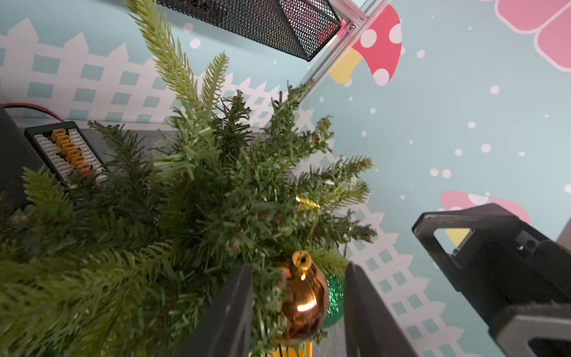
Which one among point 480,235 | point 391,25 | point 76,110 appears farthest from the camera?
point 391,25

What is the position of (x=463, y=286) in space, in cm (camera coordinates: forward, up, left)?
(19.1, -6.8, -12.3)

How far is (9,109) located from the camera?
1.432ft

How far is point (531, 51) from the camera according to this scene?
520mm

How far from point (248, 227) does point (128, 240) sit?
0.299 ft

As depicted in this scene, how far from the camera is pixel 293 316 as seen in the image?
0.504 feet

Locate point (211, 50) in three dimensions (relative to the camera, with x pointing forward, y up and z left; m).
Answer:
(0.564, 0.256, 0.157)

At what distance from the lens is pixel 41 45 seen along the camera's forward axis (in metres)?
0.393

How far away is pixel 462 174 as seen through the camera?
626mm

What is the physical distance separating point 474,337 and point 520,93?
52.9 cm

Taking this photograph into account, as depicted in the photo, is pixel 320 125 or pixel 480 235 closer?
pixel 320 125

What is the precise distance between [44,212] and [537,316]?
235mm

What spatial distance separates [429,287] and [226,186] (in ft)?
2.351

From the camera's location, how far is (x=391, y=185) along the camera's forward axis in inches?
28.81

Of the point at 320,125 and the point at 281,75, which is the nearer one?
the point at 320,125

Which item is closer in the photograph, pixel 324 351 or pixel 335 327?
pixel 324 351

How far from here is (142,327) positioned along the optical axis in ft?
0.468

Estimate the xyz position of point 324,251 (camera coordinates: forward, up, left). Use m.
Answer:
(0.190, -0.046, -0.027)

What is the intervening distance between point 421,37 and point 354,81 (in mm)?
195

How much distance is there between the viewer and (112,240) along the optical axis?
172 millimetres

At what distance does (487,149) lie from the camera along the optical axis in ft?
1.934

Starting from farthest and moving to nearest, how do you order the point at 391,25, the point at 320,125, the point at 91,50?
1. the point at 391,25
2. the point at 91,50
3. the point at 320,125

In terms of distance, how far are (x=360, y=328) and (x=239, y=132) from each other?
0.506 feet
